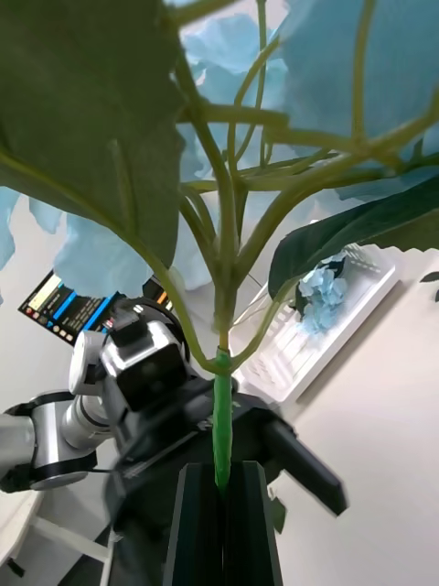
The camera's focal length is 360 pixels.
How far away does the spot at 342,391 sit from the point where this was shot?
62.0 centimetres
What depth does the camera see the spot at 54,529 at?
268.0 centimetres
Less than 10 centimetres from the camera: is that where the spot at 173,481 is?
No
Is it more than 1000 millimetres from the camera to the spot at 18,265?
Yes
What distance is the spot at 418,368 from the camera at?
51.8 centimetres
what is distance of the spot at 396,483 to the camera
44.4 centimetres
